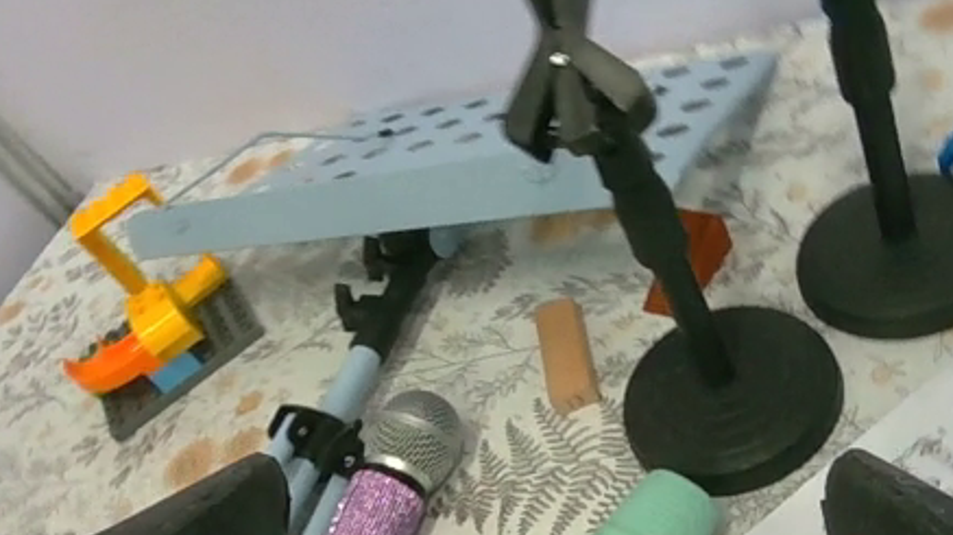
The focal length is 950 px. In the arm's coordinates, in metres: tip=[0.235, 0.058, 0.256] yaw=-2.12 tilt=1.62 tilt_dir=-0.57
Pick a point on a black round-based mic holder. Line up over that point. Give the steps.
Black round-based mic holder: pixel (727, 433)
Spot straight below the gripper: below the picture
Gap right in the picture ≈ -0.023 m
Gap up in the picture ≈ 0.187 m
Picture right, in the arm's axes = (cos(yaw), sin(yaw)) = (cos(-2.12), sin(-2.12)) = (-0.522, -0.853)
Picture up, in the arm's axes = (-sin(yaw), cos(yaw)) = (0.853, -0.522)
Move = gap right * picture right + gap up * picture up = -0.023 * (-0.522, -0.853) + 0.187 * (0.853, -0.522) = (0.172, -0.078) m
New position = tip + move = (0.235, 0.058) + (0.172, -0.078) = (0.407, -0.020) m
Length of the move = sqrt(0.172^2 + (-0.078)^2) = 0.189 m
Lined up to begin with (within 0.02 m)? 0.189 >= 0.02, so no
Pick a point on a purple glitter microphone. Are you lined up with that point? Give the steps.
Purple glitter microphone: pixel (413, 433)
Spot straight below the gripper: below the picture
Gap right in the picture ≈ -0.179 m
Gap up in the picture ≈ 0.216 m
Picture right, in the arm's axes = (cos(yaw), sin(yaw)) = (cos(-2.12), sin(-2.12)) = (-0.522, -0.853)
Picture up, in the arm's axes = (-sin(yaw), cos(yaw)) = (0.853, -0.522)
Move = gap right * picture right + gap up * picture up = -0.179 * (-0.522, -0.853) + 0.216 * (0.853, -0.522) = (0.278, 0.040) m
New position = tip + move = (0.235, 0.058) + (0.278, 0.040) = (0.513, 0.098) m
Length of the move = sqrt(0.278^2 + 0.040^2) = 0.281 m
Lined up (within 0.02 m)? 0.281 >= 0.02, so no
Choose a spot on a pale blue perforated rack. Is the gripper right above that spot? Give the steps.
Pale blue perforated rack: pixel (439, 175)
Spot straight below the gripper: below the picture
Gap right in the picture ≈ -0.135 m
Gap up in the picture ≈ 0.329 m
Picture right, in the arm's axes = (cos(yaw), sin(yaw)) = (cos(-2.12), sin(-2.12)) = (-0.522, -0.853)
Picture up, in the arm's axes = (-sin(yaw), cos(yaw)) = (0.853, -0.522)
Move = gap right * picture right + gap up * picture up = -0.135 * (-0.522, -0.853) + 0.329 * (0.853, -0.522) = (0.351, -0.057) m
New position = tip + move = (0.235, 0.058) + (0.351, -0.057) = (0.586, 0.001) m
Length of the move = sqrt(0.351^2 + (-0.057)^2) = 0.356 m
Lined up (within 0.02 m)? 0.356 >= 0.02, so no
